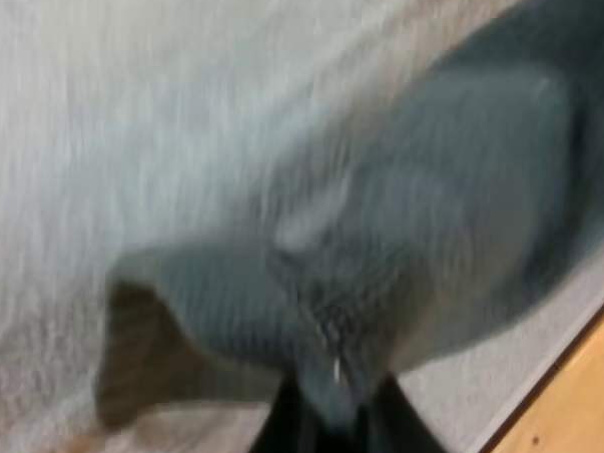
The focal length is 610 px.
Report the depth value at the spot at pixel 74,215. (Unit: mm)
295 millimeters or so.

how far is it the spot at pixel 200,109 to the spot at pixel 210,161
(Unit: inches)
My estimate is 1.1 inches.

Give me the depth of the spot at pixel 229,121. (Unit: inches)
Around 12.5 inches.

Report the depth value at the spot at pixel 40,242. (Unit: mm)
Around 291 millimeters.

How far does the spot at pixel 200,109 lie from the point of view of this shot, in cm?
It's roughly 31.4 centimeters from the lens.

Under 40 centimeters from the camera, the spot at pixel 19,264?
Yes

